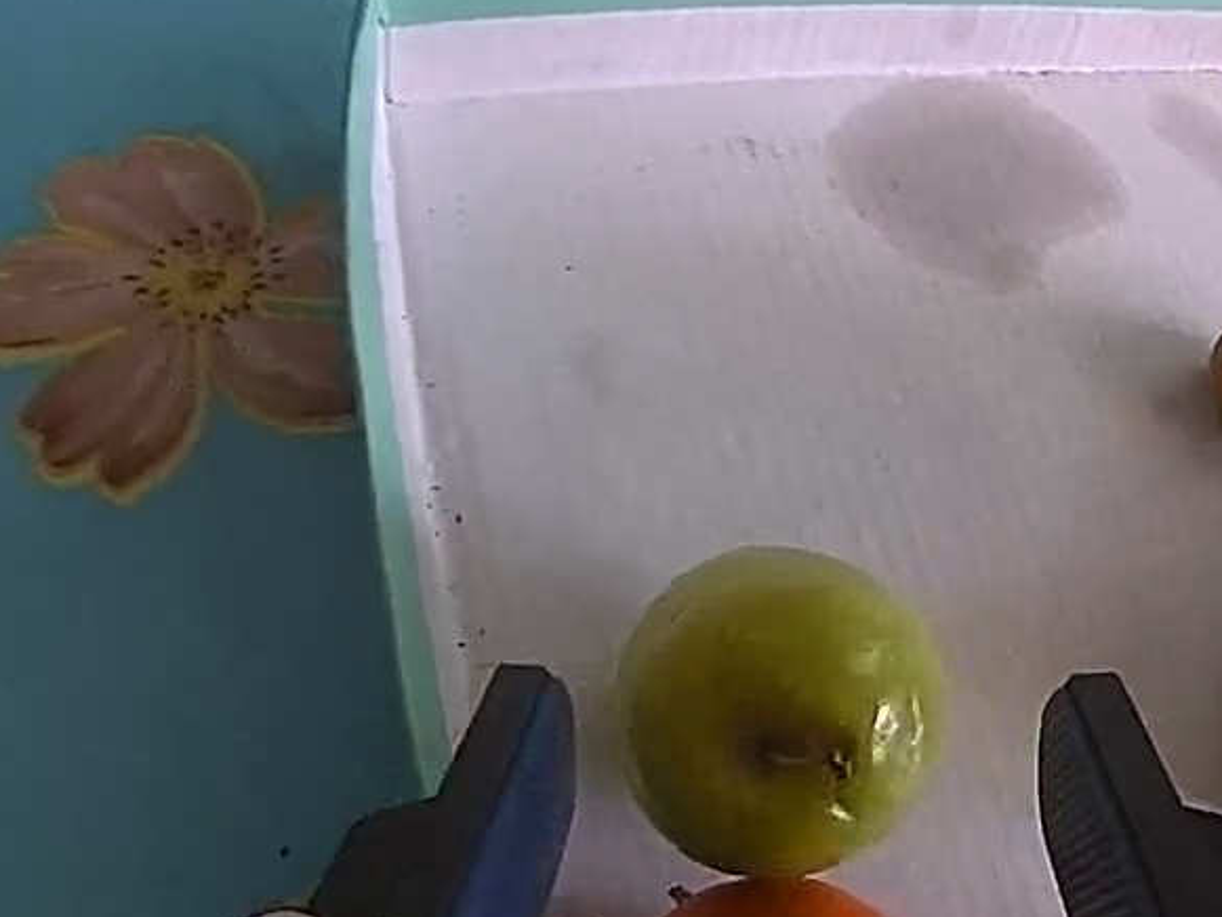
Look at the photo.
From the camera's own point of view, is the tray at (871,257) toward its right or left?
right
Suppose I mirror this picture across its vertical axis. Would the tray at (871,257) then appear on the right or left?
left
